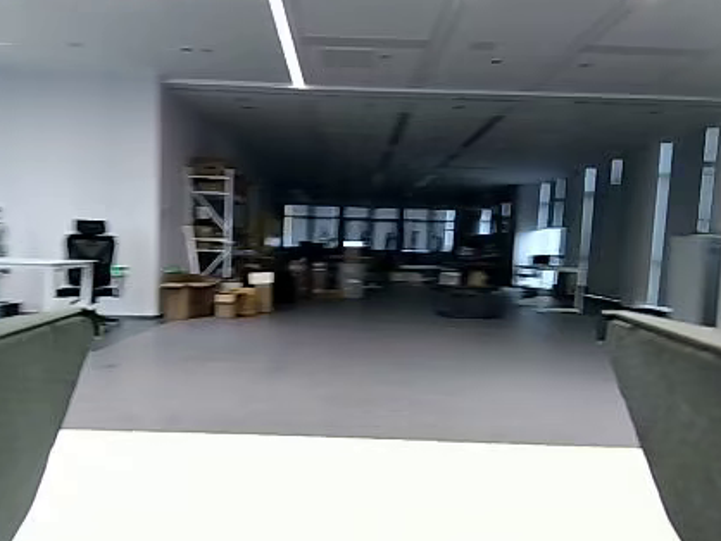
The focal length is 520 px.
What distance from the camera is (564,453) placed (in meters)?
0.467

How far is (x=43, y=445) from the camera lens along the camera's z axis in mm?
89

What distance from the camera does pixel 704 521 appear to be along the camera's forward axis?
0.073 metres

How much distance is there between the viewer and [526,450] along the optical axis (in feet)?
1.546

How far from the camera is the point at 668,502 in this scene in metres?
0.085

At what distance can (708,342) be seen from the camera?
0.071 meters

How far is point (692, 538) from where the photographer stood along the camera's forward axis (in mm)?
77

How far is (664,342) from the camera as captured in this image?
79 millimetres
